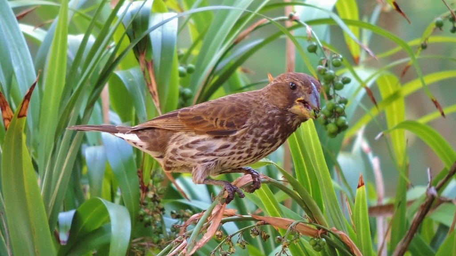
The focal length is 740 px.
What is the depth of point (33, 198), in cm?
42.7
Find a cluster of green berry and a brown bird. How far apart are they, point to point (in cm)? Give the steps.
Cluster of green berry: pixel (331, 93), depth ≈ 52.2 cm
Brown bird: pixel (225, 130), depth ≈ 48.7 cm
Gap across the image ≈ 8.0 cm
Depth gap = 52.2 - 48.7 = 3.5 cm
Straight-line distance = √(gap across the image² + depth gap²) = √(8.0² + 3.5²) = 8.7 cm
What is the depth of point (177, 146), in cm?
50.7
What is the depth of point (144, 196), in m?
0.51
